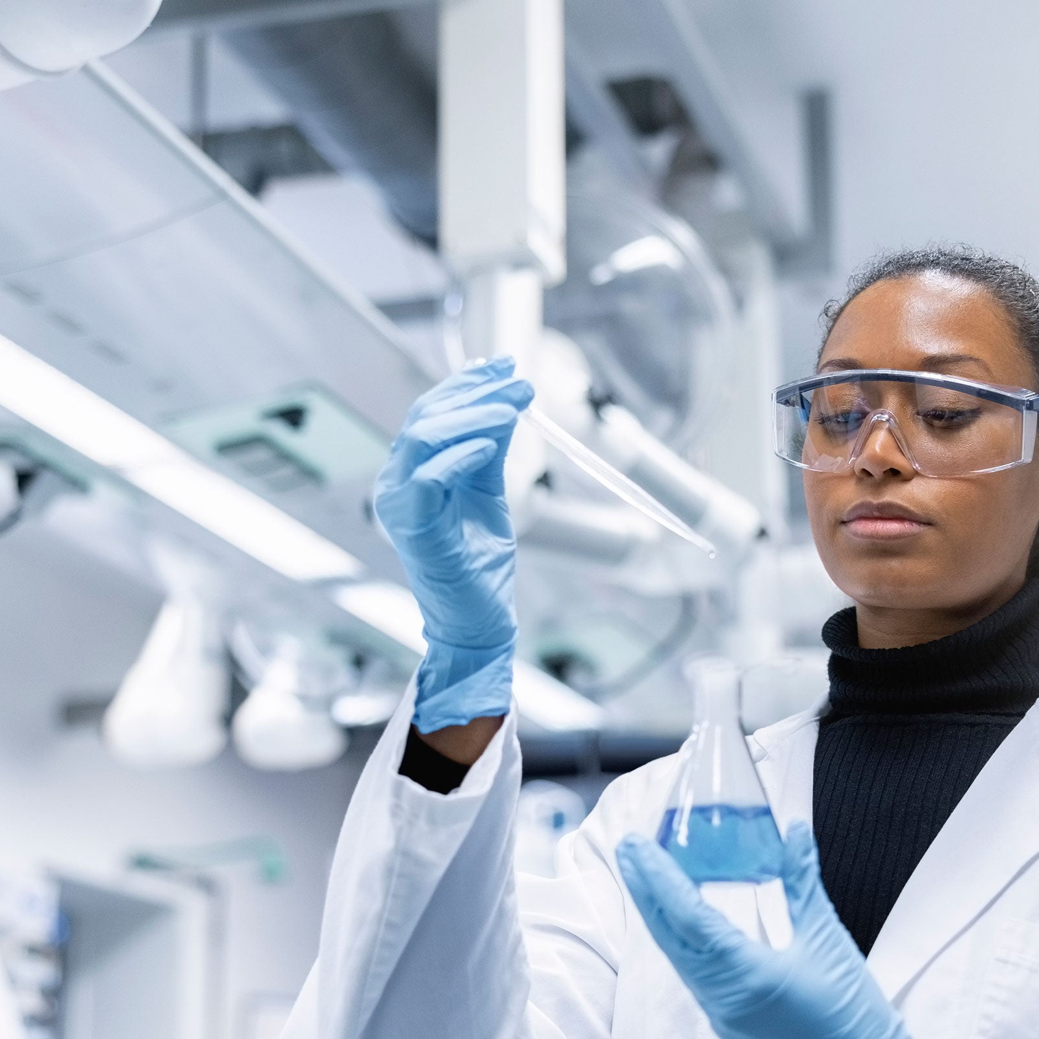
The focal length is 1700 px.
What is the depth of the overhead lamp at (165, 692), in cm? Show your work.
Endpoints: (172, 596), (172, 766)
Physical size ≈ 33.9 cm
Size in pixels = 766 − 596 = 170 px
Distance from the camera = focal length × physical size / size in pixels = 1700 × 33.9 / 170 = 339.0 cm
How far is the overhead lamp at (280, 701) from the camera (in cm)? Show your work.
Endpoints: (287, 634), (287, 770)
Physical size ≈ 29.8 cm
Size in pixels = 770 − 634 = 136 px
Distance from the camera = focal length × physical size / size in pixels = 1700 × 29.8 / 136 = 372.5 cm
